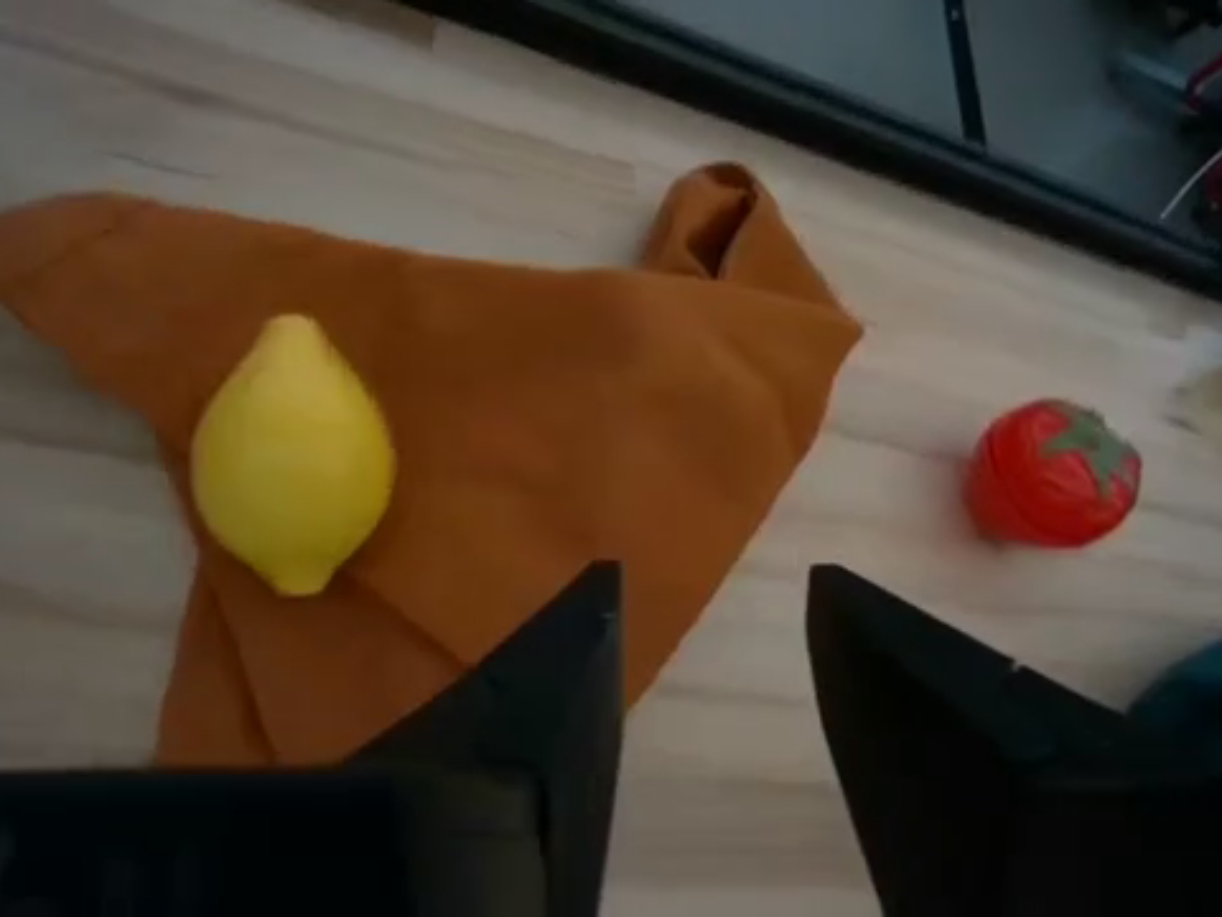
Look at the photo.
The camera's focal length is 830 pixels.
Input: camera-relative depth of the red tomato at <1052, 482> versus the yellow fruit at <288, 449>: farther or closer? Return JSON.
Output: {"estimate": "farther"}
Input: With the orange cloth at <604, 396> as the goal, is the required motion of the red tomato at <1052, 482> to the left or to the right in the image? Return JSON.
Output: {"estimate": "left"}
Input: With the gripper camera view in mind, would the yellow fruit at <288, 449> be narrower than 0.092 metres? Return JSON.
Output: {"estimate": true}
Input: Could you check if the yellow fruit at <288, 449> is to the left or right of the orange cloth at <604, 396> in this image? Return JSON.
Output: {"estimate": "left"}
